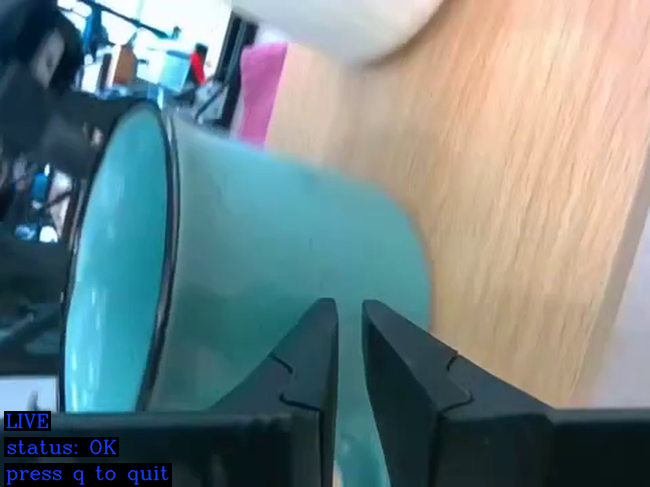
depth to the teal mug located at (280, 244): 11.5 cm
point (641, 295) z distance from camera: 24.1 cm
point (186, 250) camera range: 9.6 cm
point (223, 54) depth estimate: 65.3 cm
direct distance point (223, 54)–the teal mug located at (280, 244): 62.3 cm
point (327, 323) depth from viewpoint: 8.8 cm
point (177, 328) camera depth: 9.4 cm
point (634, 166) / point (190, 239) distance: 11.2 cm
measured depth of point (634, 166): 11.3 cm
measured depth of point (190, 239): 9.7 cm
